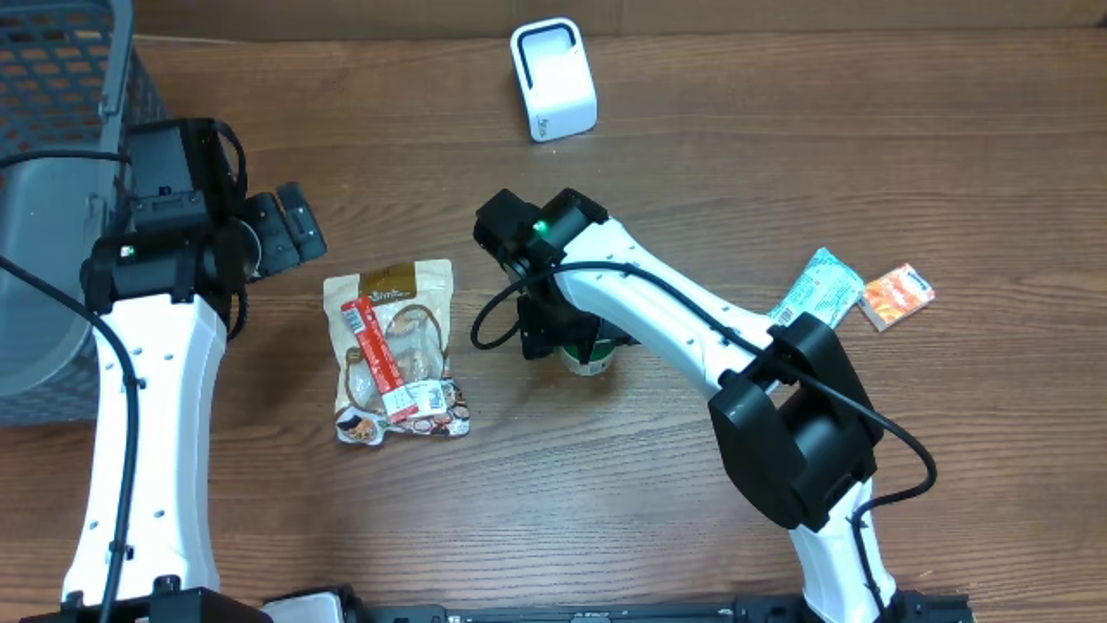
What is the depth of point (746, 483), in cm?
54.1
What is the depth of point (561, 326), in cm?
75.0
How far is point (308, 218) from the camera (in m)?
0.69
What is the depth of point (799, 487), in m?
0.51
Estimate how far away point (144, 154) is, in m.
0.53
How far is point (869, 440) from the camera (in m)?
0.53
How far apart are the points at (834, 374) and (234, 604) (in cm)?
37.7
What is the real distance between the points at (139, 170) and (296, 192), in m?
0.17
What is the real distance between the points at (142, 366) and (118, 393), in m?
0.02
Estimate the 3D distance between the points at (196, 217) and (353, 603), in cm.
36.7
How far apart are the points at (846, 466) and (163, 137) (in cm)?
50.6
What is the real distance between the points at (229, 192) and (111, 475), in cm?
23.7
